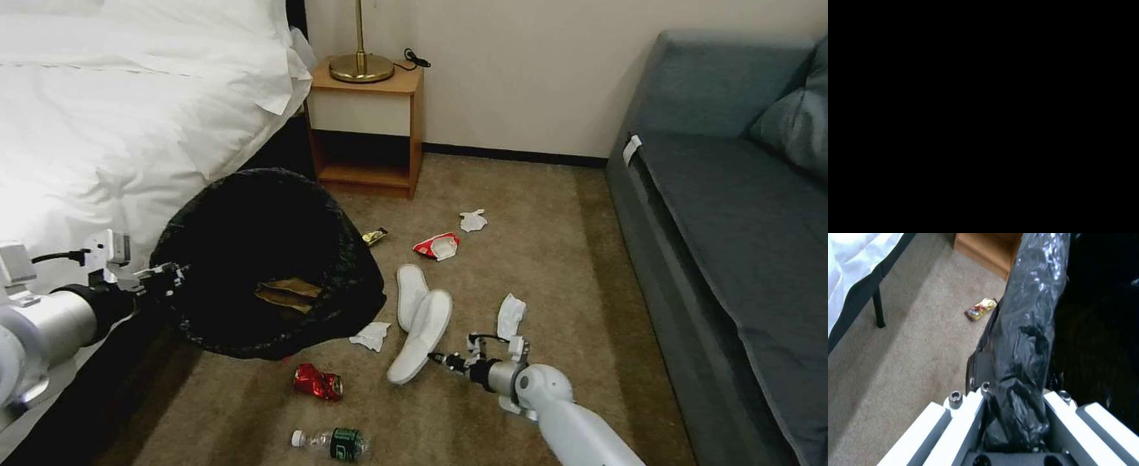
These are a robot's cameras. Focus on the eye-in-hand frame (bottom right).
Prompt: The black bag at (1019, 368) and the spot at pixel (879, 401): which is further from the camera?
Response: Farther: the spot at pixel (879, 401)

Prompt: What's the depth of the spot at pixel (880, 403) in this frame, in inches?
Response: The camera is 20.4 inches from the spot at pixel (880, 403).

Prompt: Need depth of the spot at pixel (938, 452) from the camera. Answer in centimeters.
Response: Somewhere near 6.1 centimeters.

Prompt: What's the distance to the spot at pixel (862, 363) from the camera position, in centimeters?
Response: Its depth is about 54.5 centimeters.

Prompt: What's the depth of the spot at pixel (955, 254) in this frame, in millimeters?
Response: It's roughly 1009 millimeters from the lens.

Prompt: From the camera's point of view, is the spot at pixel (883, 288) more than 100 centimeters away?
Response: no

